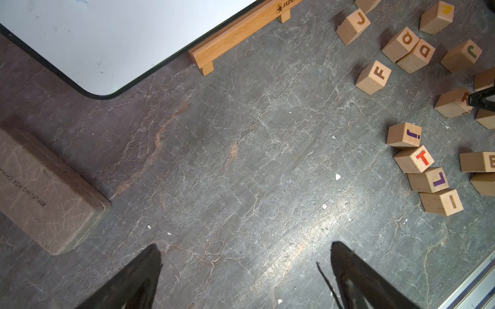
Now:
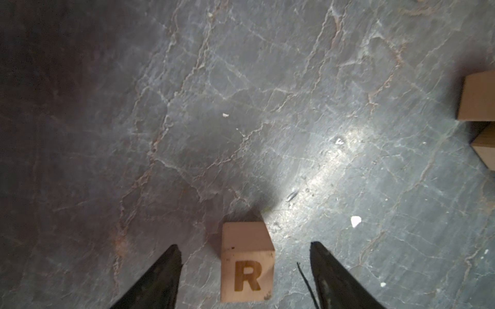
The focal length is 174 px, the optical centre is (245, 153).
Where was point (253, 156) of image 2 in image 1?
[297, 131]
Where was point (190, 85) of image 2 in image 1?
[280, 98]
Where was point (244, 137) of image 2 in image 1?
[295, 123]
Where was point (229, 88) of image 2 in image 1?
[293, 103]
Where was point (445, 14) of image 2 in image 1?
[379, 101]
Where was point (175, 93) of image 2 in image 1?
[274, 99]
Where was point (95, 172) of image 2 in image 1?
[235, 118]
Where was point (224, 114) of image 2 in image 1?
[289, 112]
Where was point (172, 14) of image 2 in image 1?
[280, 75]
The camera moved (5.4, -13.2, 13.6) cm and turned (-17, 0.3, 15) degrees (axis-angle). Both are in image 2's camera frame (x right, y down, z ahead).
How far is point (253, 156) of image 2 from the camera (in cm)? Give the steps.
In image 1: (297, 131)
Lens distortion: small
Corrected for the turn = (297, 131) rotated by (17, -0.3, -15) degrees = (286, 61)
Disparity in y = 61 - 156 = -95 px
Pixels from centre = 61 - 153 = -92 px
Depth = (focal length · move down - pixels from centre · move ahead) / disparity = (174 · (-13.2) - (-92) · 13.6) / (-95) = (-2296.8 - (-1251.2)) / (-95) = -1045.6 / (-95) = 11.0 cm
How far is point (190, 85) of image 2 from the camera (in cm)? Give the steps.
In image 1: (280, 98)
Lens distortion: small
Corrected for the turn = (280, 98) rotated by (17, -0.3, -15) degrees = (259, 25)
Disparity in x = 259 - 190 = 69 px
Pixels from centre = 259 - 245 = 14 px
Depth = (focal length · move right - pixels from centre · move ahead) / disparity = (174 · 5.4 - 14 · 13.6) / 69 = (939.6 - 190.4) / 69 = 749.2 / 69 = 10.9 cm
